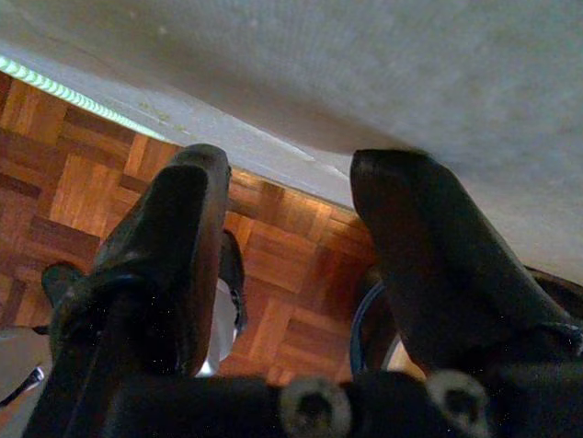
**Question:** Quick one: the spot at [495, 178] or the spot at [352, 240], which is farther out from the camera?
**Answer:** the spot at [352, 240]

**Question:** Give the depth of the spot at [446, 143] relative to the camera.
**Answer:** 7.0 centimeters

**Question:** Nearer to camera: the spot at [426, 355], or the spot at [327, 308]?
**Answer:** the spot at [426, 355]

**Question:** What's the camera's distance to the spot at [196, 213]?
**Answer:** 6.4 centimeters

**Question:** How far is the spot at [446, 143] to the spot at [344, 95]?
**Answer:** 2.2 centimeters

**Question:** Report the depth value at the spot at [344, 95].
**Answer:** 6.5 centimeters

